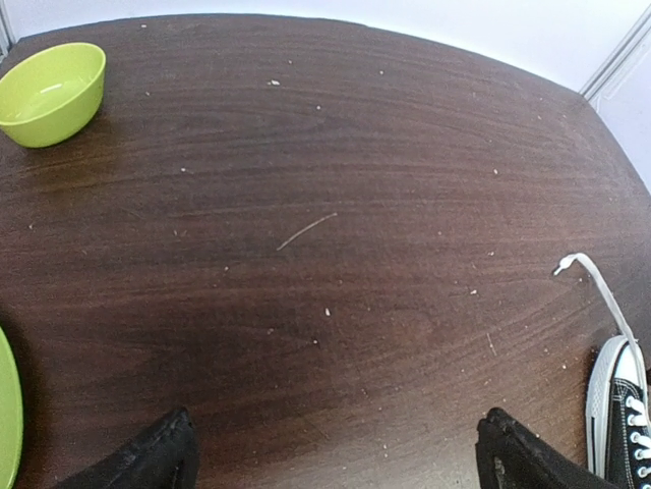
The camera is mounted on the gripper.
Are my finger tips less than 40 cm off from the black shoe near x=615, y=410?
yes
